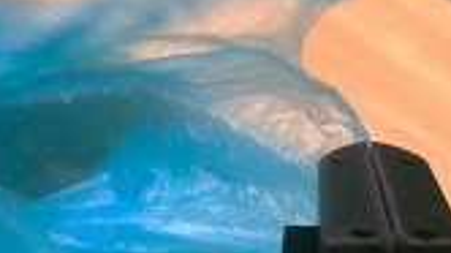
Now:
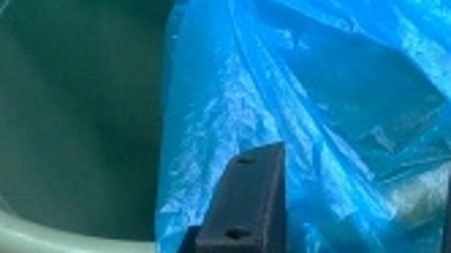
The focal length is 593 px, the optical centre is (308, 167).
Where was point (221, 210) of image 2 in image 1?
on the gripper
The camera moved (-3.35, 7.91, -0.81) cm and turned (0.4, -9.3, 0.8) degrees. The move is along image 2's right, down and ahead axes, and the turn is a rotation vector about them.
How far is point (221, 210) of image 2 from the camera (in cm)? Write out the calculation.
Match in image 1: it moves with the camera, so can't triangulate
Estimated depth ≈ 7.9 cm
